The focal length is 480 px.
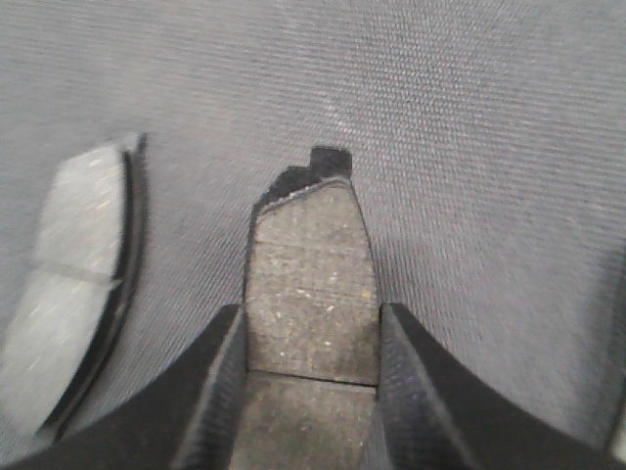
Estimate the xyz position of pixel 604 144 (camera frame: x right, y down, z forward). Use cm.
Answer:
(10.0, -2.6, 16.4)

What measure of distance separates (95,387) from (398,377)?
126 millimetres

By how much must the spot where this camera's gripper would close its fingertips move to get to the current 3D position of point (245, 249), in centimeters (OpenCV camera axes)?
(-2.4, -1.9, 5.8)

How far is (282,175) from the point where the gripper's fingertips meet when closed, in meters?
0.042

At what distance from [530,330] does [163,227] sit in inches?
5.30

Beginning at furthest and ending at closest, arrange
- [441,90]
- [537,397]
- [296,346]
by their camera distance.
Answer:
[441,90]
[537,397]
[296,346]

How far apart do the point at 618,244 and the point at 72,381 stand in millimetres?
189

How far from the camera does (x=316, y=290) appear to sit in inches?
4.56

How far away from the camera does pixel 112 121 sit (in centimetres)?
19.6

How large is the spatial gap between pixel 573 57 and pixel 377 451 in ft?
0.495

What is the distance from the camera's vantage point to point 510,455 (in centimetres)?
6.0

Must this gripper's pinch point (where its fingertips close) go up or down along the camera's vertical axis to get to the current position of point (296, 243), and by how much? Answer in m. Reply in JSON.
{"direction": "up", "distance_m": 0.024}

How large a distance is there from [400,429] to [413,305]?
0.232ft

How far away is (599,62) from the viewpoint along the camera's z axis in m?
0.169

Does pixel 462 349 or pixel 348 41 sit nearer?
pixel 462 349

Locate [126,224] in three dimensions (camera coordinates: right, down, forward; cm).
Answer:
(-6.7, 0.2, 17.6)

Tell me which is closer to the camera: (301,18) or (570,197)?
(570,197)

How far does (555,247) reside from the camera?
161 millimetres

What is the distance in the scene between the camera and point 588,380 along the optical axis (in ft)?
0.501

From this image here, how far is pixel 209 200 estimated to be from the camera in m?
0.183

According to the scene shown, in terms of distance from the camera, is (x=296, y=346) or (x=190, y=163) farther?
(x=190, y=163)

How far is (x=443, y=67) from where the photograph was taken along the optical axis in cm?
17.7

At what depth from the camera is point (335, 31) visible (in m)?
0.187

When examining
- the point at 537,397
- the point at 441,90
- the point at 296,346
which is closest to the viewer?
the point at 296,346

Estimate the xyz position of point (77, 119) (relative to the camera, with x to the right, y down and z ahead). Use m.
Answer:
(-0.095, -0.041, 0.198)

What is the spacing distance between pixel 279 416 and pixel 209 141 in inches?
4.34

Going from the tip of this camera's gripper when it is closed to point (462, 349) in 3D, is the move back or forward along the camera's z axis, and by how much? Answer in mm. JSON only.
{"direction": "forward", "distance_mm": 40}
